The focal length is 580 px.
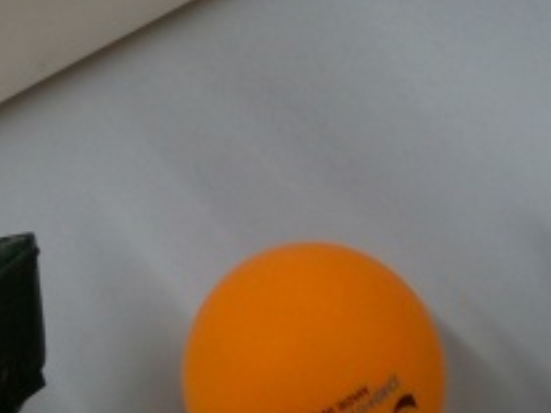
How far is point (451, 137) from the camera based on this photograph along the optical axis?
14.2 centimetres

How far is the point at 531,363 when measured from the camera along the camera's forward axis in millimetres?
111

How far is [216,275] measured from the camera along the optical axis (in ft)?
0.41

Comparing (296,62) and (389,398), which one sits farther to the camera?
(296,62)

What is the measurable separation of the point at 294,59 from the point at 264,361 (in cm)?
10.3

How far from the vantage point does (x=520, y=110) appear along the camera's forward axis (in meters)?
0.15

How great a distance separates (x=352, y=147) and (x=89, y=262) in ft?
0.22

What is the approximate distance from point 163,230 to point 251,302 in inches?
2.11

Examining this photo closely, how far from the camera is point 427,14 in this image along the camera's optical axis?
16.8 centimetres

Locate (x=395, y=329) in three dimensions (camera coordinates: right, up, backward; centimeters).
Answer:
(1.6, -1.6, -7.7)

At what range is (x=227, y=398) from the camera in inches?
3.09

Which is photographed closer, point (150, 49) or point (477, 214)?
point (477, 214)

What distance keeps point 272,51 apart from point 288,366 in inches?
4.22

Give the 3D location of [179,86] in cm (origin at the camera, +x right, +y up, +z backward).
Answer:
(-2.6, 3.2, -15.5)

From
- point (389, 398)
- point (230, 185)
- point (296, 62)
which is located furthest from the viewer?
point (296, 62)

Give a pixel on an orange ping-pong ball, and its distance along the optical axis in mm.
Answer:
[312,374], 74 mm

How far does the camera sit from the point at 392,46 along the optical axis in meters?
0.16

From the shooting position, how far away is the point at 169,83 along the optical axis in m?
0.16
